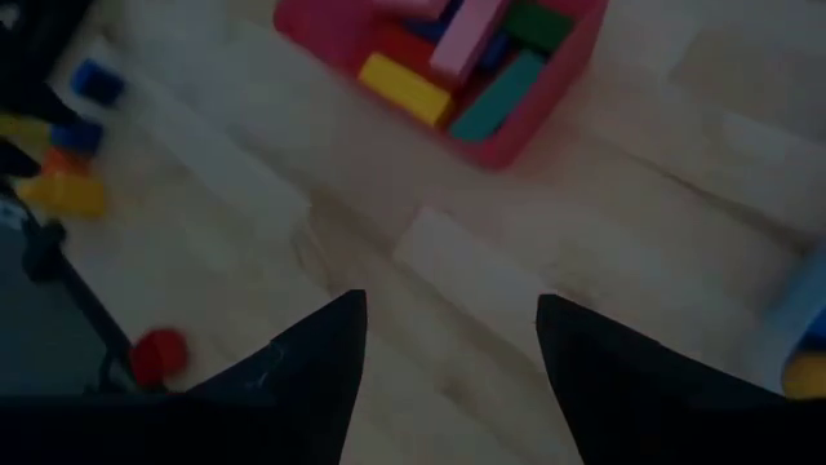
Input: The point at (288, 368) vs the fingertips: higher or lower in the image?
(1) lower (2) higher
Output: (1) lower
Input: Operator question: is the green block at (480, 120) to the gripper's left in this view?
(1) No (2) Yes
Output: (1) No
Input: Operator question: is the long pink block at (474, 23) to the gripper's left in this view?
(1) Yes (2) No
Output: (2) No
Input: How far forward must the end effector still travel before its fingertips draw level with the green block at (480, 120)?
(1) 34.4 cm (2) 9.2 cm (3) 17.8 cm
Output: (3) 17.8 cm
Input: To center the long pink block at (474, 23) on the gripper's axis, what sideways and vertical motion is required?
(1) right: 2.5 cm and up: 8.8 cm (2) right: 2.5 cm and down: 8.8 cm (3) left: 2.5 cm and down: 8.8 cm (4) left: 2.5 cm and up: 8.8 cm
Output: (1) right: 2.5 cm and up: 8.8 cm
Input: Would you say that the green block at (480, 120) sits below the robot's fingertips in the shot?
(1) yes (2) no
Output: (2) no
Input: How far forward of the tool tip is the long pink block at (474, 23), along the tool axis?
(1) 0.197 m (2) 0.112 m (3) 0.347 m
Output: (1) 0.197 m
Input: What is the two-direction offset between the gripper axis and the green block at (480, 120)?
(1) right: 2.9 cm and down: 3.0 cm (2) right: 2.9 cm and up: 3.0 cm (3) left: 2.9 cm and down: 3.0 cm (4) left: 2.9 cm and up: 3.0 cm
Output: (2) right: 2.9 cm and up: 3.0 cm
